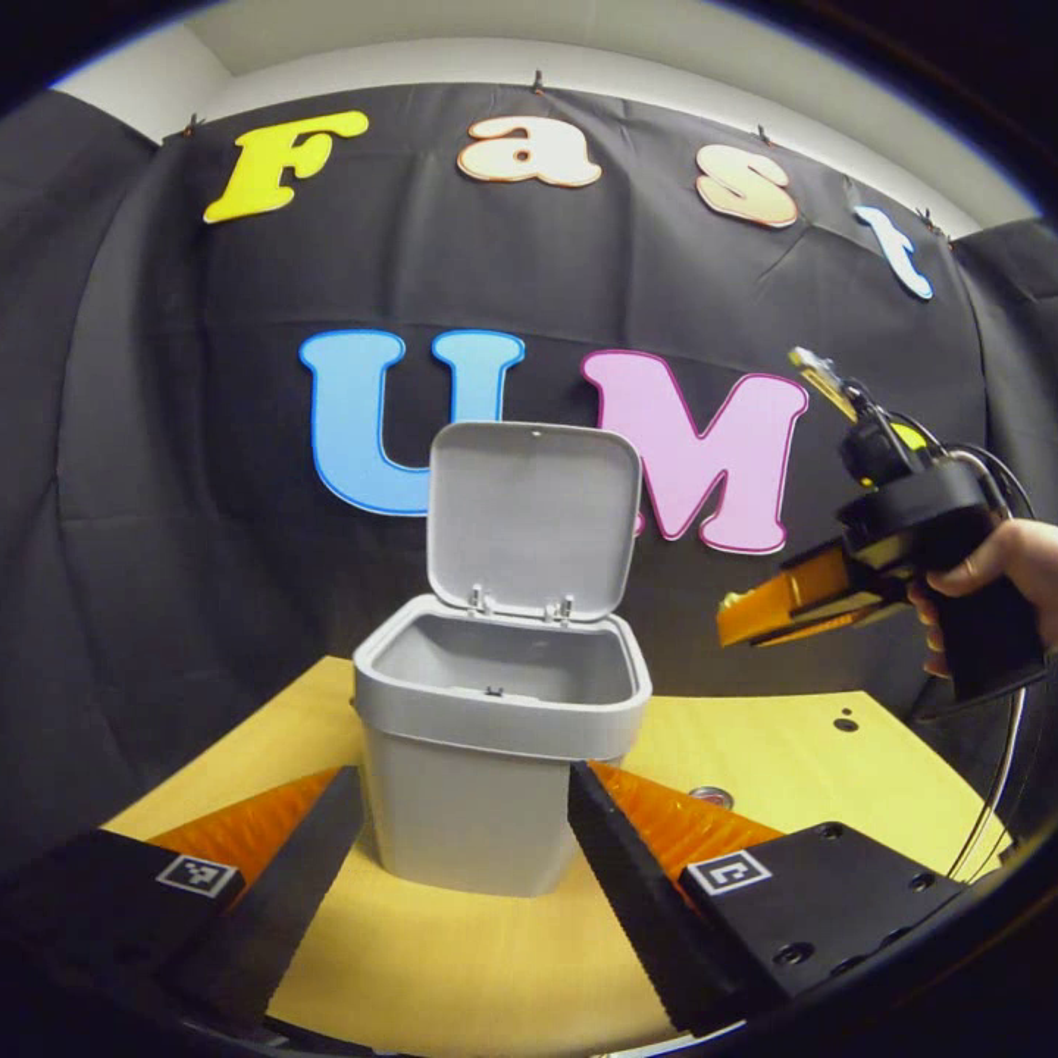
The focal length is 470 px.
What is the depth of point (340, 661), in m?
0.856
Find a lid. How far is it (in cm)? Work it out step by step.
Location: (534, 482)
Opposite edges: (429, 508), (633, 531)
Apparent size = √((633 − 429)² + (531 − 508)²) = 205 px
True size ≈ 19.5 cm
Depth = focal length × true size ÷ apparent size = 470 × 19.5 ÷ 205 = 44.7 cm
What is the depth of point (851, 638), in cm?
67.0
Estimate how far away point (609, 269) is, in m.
0.541
